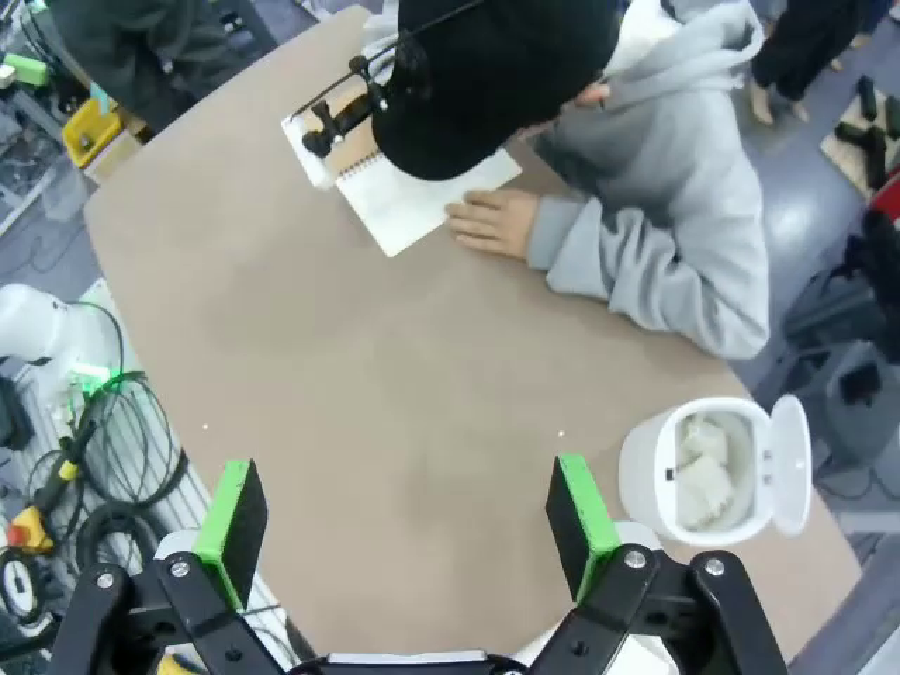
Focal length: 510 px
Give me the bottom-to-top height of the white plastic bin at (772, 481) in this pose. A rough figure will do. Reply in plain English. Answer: It's 22cm tall.
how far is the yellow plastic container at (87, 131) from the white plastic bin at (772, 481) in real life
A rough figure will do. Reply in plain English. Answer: 248cm or so.
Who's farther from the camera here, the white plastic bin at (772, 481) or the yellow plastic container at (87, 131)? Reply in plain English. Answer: I think the yellow plastic container.
